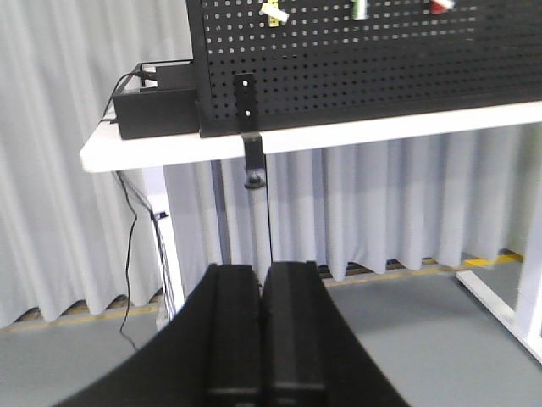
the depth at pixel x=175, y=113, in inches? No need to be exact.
About 27 inches.

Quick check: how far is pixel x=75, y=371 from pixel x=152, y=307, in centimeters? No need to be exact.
The distance is about 33 centimeters.

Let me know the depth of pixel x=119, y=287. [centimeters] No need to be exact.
It's 158 centimeters away.

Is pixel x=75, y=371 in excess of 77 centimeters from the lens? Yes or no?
yes

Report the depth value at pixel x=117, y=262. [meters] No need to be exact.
The depth is 1.54 meters.

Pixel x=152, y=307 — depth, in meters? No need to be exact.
It's 1.57 meters away.

